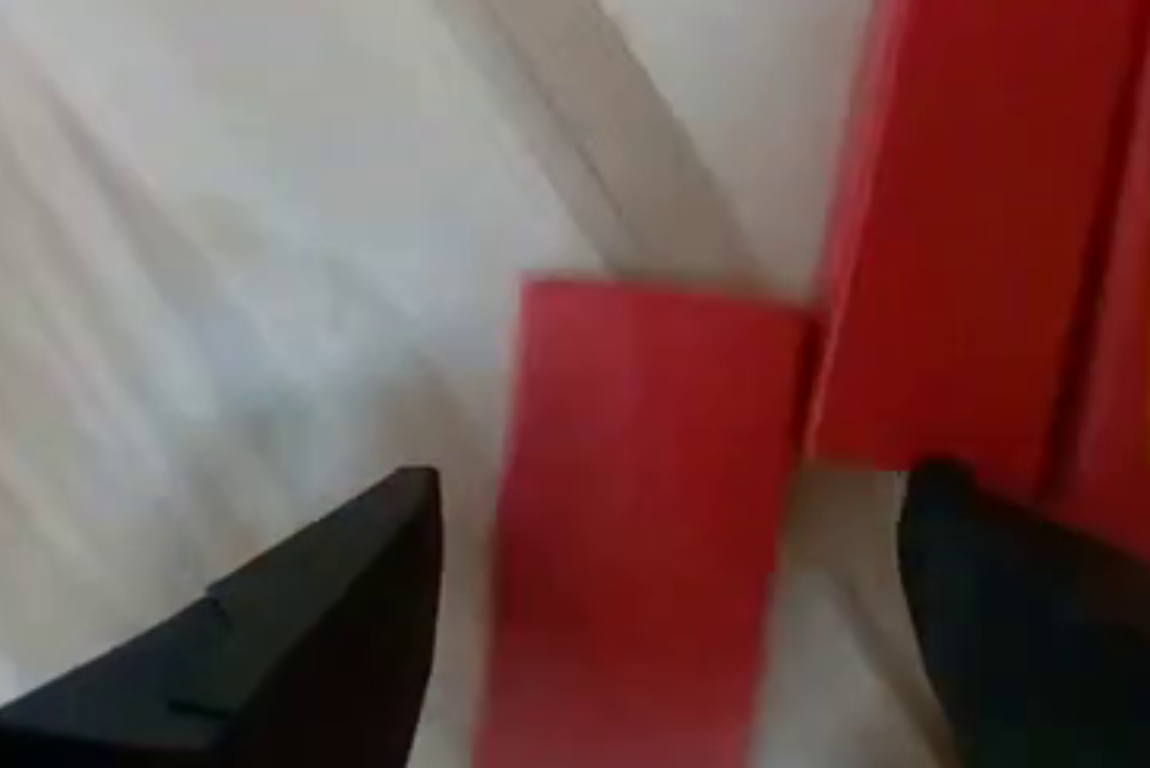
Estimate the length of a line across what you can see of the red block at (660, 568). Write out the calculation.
Actual size ≈ 2.7 cm
Edge pixels: (495, 549), (771, 582)
Size in the image = √((771 − 495)² + (582 − 549)²) = 278 px
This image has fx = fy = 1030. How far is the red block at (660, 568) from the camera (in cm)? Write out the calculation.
Distance = focal length × actual size ÷ size in the image = 1030 × 2.7 ÷ 278 = 10.0 cm
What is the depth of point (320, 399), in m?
0.113
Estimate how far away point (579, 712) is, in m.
0.102
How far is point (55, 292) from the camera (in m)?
0.113
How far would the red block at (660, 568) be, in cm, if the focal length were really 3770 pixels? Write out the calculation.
Distance = focal length × actual size ÷ size in the image = 3770 × 2.7 ÷ 278 = 36.6 cm
